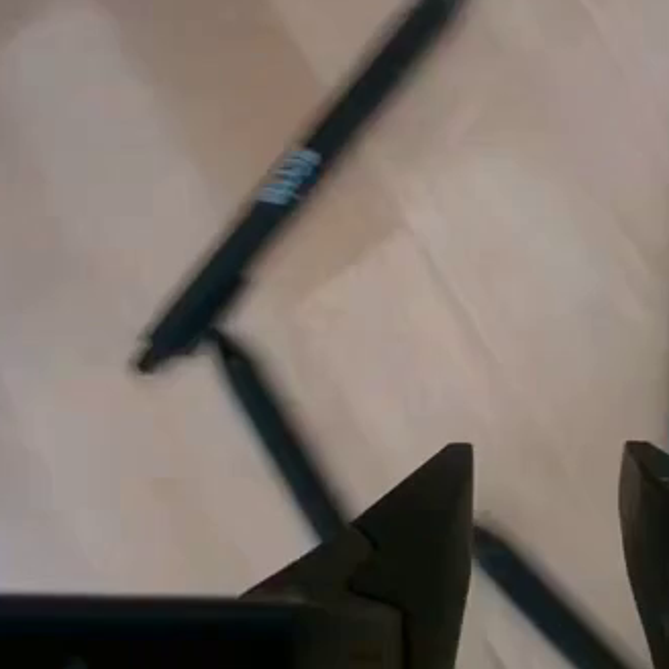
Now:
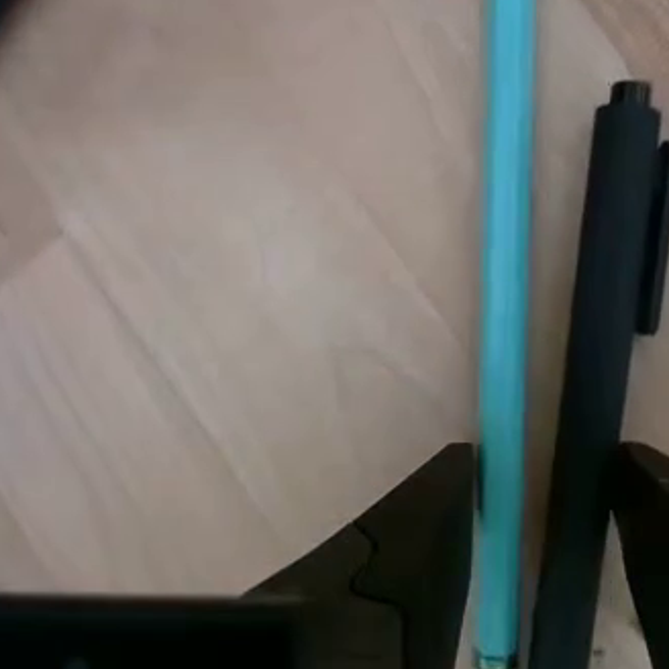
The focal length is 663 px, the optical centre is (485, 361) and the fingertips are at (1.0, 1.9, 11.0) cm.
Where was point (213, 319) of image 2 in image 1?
[502, 283]
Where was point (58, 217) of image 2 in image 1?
[404, 215]
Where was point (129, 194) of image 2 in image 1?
[453, 202]
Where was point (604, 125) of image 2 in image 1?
out of view
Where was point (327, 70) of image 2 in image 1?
[591, 127]
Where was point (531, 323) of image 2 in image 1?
out of view
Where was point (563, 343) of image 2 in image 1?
out of view
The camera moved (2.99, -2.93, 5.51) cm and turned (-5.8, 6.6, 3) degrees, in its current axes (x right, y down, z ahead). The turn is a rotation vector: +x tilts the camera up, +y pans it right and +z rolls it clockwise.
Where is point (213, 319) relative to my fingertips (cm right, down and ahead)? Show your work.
Match in image 1: (502, 283)
Lens distortion: small
With the camera's turn undone = (502, 283) rotated by (5.8, -6.6, -3) degrees = (419, 215)
Shift in x = 419 − 213 = 206 px
Pixels from centre = 419 − 485 = -66 px
Depth = (focal length × move right − pixels from centre × move ahead) ÷ shift = (663 × 2.99 − (-66) × 5.51) ÷ 206 = (1982.37 − (-363.66)) ÷ 206 = 2346.03 ÷ 206 = 11.4 cm
Right of the camera = (x − centre x) × depth ÷ focal length = (213 − 485) × 11.4 ÷ 663 = -4.7 cm
Down from the camera = (y − centre y) × depth ÷ focal length = (319 − 361) × 11.4 ÷ 663 = -0.7 cm
From the fingertips = (right, down, depth) − fingertips = (-4.7, -0.7, 11.4) − (1.0, 1.9, 11.0) = (-5.7, -2.6, 0.4) cm
Would closing now pinch that exact spot? no
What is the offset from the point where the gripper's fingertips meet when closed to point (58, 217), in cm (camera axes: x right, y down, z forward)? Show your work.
Match in image 1: (404, 215)
Lens distortion: small
With the camera's turn undone = (404, 215) rotated by (5.8, -6.6, -3) degrees = (312, 145)
Shift in x = 312 − 58 = 254 px
Pixels from centre = 312 − 485 = -173 px
Depth = (focal length × move right − pixels from centre × move ahead) ÷ shift = (663 × 2.99 − (-173) × 5.51) ÷ 254 = (1982.37 − (-953.23)) ÷ 254 = 2935.6 ÷ 254 = 11.6 cm
Right of the camera = (x − centre x) × depth ÷ focal length = (58 − 485) × 11.6 ÷ 663 = -7.5 cm
Down from the camera = (y − centre y) × depth ÷ focal length = (217 − 361) × 11.6 ÷ 663 = -2.5 cm
From the fingertips = (right, down, depth) − fingertips = (-7.5, -2.5, 11.6) − (1.0, 1.9, 11.0) = (-8.5, -4.4, 0.6) cm
Would closing now pinch that exact spot? no
